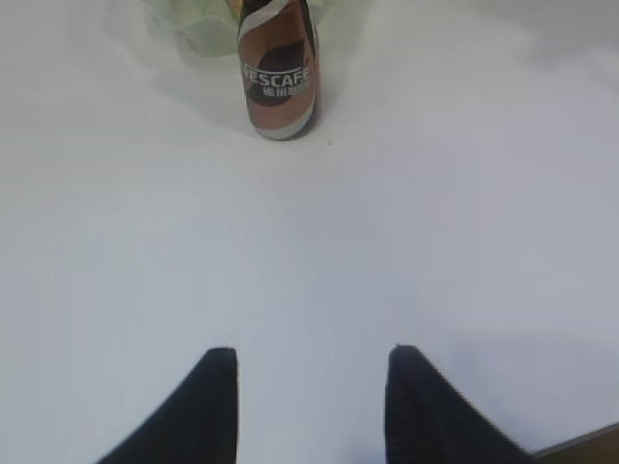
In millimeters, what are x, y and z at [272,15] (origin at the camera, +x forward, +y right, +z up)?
(384, -24, 138)

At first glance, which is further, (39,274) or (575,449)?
(39,274)

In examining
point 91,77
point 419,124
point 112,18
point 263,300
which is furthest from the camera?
point 112,18

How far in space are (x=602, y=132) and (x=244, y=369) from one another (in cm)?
31.8

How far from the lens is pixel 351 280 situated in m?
0.39

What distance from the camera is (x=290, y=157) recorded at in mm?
453

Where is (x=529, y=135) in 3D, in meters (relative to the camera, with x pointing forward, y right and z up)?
(0.457, 0.166, 0.073)

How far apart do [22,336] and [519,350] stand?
301 millimetres

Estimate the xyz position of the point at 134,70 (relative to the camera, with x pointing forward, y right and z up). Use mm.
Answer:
(523, -152, 141)

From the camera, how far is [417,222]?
0.41 metres

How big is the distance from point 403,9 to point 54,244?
1.219ft

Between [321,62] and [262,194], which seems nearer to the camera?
[262,194]

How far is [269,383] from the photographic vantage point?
34.7 cm

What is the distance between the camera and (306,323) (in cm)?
36.9

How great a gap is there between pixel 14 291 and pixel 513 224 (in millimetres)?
334

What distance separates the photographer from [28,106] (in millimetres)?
500

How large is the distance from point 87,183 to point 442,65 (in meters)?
0.30

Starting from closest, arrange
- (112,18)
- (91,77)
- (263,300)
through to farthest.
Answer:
1. (263,300)
2. (91,77)
3. (112,18)

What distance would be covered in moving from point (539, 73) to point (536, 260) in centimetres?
18.8

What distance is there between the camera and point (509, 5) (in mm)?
557

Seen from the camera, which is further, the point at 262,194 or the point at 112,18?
the point at 112,18

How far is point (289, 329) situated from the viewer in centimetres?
36.7

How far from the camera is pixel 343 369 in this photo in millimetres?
350
